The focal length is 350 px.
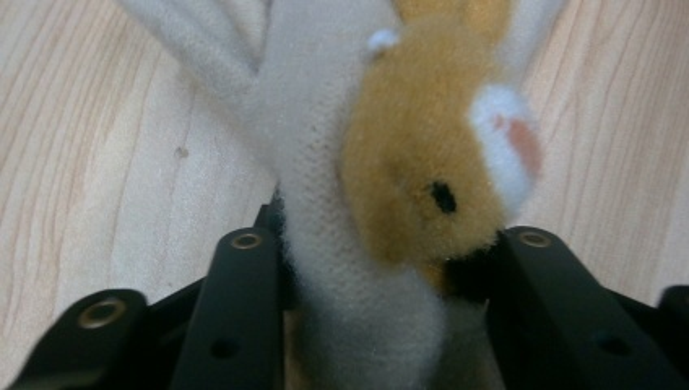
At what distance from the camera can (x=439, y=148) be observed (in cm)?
6.4

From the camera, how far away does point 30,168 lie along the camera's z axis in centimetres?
11.3

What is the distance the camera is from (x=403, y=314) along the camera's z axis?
2.86 inches

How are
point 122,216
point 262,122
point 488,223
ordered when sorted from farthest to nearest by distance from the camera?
1. point 122,216
2. point 262,122
3. point 488,223

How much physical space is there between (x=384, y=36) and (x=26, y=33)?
5.06 inches

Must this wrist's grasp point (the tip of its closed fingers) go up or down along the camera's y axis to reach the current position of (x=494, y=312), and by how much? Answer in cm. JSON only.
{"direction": "down", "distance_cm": 3.0}

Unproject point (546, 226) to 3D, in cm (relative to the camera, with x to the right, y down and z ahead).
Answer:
(6.3, 1.0, 11.0)

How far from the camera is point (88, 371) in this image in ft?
0.157

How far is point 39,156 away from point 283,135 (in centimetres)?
9.2

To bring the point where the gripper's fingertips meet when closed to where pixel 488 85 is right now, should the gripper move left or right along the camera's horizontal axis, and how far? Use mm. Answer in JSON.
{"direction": "right", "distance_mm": 22}

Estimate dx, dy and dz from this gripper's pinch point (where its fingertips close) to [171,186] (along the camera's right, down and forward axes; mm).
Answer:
(-60, 2, 4)

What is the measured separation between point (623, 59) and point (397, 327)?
0.119m

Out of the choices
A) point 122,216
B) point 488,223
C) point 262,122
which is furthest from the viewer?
point 122,216

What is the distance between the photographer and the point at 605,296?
0.061 meters

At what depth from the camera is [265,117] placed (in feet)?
0.288

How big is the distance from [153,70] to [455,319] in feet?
0.393

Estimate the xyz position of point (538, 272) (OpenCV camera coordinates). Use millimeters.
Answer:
(37, 15, 67)

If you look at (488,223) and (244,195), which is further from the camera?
(244,195)

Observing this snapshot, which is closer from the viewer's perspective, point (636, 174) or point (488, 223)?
point (488, 223)

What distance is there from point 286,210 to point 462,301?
45mm

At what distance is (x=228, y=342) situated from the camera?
5.3 cm

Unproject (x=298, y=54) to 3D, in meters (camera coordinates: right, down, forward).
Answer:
(-0.011, -0.033, 0.082)

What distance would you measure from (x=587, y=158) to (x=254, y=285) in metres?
0.110

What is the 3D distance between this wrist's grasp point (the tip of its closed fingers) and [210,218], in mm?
48

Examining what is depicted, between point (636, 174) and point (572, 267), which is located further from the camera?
point (636, 174)

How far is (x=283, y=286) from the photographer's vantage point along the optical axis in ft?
0.241

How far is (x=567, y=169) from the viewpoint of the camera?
112mm
